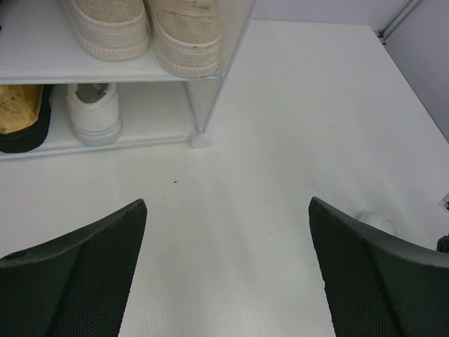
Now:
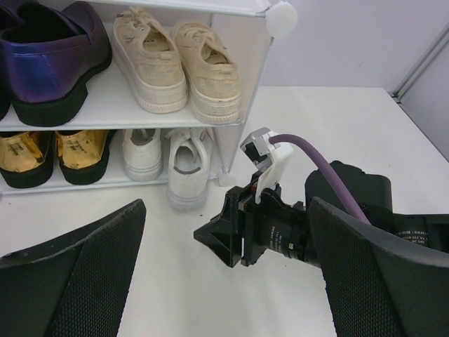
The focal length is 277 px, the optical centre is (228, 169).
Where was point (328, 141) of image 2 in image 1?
[311, 90]
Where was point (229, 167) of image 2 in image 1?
[203, 126]
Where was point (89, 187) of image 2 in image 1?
[27, 156]
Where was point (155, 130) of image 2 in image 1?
[109, 84]
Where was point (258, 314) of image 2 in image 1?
[240, 289]
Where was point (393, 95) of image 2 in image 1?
[378, 35]
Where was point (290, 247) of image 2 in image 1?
moved
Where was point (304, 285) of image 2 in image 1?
[287, 254]
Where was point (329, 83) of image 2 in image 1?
[313, 19]
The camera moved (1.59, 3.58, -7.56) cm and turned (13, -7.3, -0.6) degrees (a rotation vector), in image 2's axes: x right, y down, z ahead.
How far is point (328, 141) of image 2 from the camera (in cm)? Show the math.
In image 1: (311, 90)
Lens distortion: small
Without the rotation = (311, 90) rotated by (-13, 7.3, 0.6) degrees = (348, 154)
Shift in x = 348 - 328 = 20 px
Pixels from centre = 348 - 228 = 120 px
Depth = (focal length · move right - pixels from centre · move ahead) / shift = (277 · 1.59 - 120 · (-7.56)) / 20 = (440.43 - (-907.2)) / 20 = 1347.63 / 20 = 67.4 cm
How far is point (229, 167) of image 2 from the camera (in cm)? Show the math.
In image 1: (203, 126)
Lens distortion: small
Without the rotation = (203, 126) rotated by (-13, 7.3, 0.6) degrees = (239, 189)
Shift in y = 189 - 167 = 22 px
Pixels from centre = 189 - 169 = 20 px
Depth = (focal length · move down - pixels from centre · move ahead) / shift = (277 · 3.58 - 20 · (-7.56)) / 22 = (991.66 - (-151.2)) / 22 = 1142.86 / 22 = 51.9 cm
